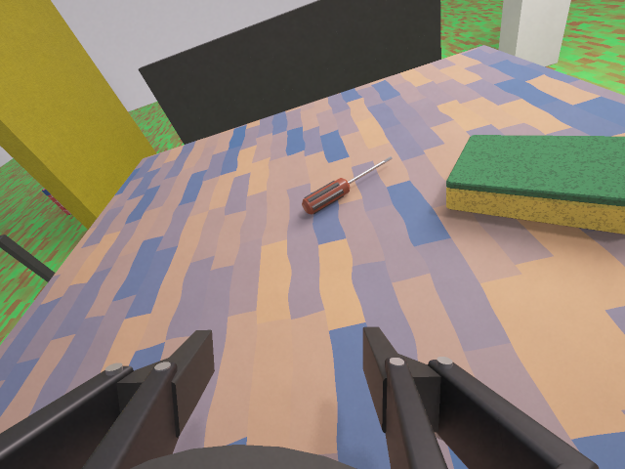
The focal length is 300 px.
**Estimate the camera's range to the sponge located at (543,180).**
0.204 meters

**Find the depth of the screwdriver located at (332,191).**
0.290 meters

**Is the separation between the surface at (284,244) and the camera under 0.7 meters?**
yes

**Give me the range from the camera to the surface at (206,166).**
0.463 meters

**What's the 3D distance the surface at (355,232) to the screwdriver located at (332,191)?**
0.051 meters

